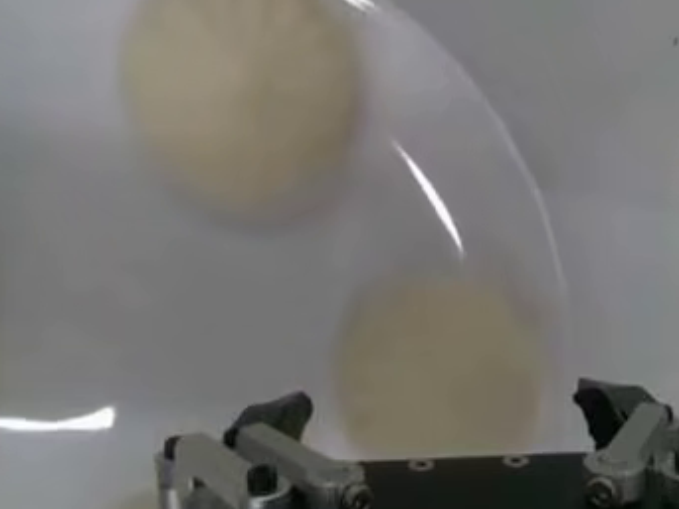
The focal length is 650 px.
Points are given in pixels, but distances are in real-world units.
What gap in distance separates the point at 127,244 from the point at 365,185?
92 mm

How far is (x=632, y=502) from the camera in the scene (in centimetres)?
14.2

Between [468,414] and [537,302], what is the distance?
0.187ft

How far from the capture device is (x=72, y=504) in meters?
0.238

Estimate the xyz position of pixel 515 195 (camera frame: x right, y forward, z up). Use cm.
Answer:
(7.6, 27.5, 2.6)

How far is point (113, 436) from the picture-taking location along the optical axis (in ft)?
0.794

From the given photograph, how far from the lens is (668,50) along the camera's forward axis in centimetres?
31.4

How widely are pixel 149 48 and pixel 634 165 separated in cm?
22.3

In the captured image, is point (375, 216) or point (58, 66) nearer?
point (58, 66)

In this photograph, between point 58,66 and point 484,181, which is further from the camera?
point 484,181

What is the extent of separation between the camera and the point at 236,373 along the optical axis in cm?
25.2

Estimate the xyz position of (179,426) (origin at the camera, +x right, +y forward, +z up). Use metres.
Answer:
(-0.058, 0.247, -0.063)

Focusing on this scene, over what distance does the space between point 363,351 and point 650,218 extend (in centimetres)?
15.9

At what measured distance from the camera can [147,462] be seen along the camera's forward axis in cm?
24.4

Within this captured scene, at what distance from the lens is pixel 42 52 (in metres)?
0.236

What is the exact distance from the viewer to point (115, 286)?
0.244 m

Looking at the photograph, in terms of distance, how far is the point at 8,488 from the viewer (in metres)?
0.234

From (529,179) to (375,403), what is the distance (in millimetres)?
115

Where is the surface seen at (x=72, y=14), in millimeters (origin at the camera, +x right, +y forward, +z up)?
(-92, 237, 84)

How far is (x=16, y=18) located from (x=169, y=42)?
49 mm
